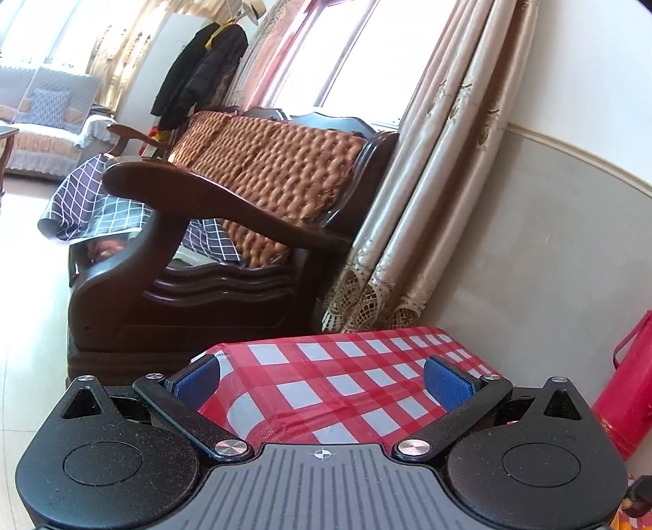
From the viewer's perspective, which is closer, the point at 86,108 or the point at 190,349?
the point at 190,349

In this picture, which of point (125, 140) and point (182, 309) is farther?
point (125, 140)

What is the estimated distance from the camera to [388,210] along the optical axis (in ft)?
2.228

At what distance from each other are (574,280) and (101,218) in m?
1.110

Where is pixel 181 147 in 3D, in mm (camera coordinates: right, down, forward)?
(-866, -717, 1640)

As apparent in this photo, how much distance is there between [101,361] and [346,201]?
2.227 feet

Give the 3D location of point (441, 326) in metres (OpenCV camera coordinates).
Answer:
(0.282, 0.146, 0.711)

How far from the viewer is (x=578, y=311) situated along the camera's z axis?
1.637 ft

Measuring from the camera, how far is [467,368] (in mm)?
506

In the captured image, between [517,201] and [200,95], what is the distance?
73.84 inches

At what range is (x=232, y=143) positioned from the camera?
1.263 meters

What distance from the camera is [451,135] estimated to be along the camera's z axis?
60.6 cm

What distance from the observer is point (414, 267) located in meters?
0.699

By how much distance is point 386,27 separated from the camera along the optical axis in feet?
3.610

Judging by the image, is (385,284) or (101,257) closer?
(101,257)

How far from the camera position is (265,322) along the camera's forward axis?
74.6 centimetres

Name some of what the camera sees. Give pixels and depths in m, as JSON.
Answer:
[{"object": "table", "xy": [344, 378], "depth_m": 0.317}, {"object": "dark wooden sofa", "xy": [223, 228], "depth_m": 0.962}]

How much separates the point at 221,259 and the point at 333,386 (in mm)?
591
